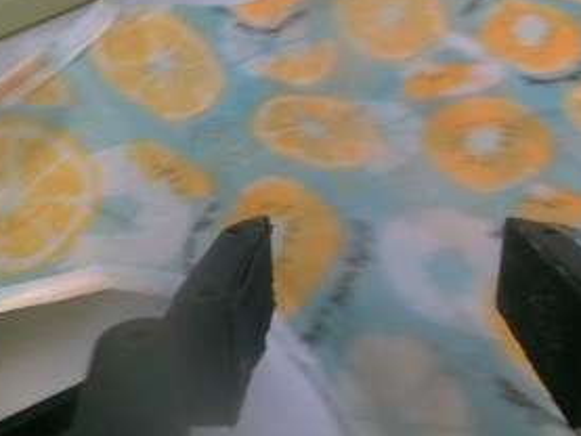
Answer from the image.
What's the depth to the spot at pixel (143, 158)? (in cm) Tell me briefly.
Approximately 19.8 centimeters.
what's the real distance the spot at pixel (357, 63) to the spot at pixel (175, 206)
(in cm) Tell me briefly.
Best guess: 10.0 centimeters.
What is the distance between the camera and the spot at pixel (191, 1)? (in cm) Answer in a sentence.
It's roughly 25.6 centimeters from the lens.
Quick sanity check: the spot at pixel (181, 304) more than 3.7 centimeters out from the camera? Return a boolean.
True
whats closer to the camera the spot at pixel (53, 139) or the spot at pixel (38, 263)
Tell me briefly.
The spot at pixel (38, 263), I think.
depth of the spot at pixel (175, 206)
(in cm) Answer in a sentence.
The camera is 18.2 centimeters from the spot at pixel (175, 206).
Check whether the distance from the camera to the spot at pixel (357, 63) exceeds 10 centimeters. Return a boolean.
True
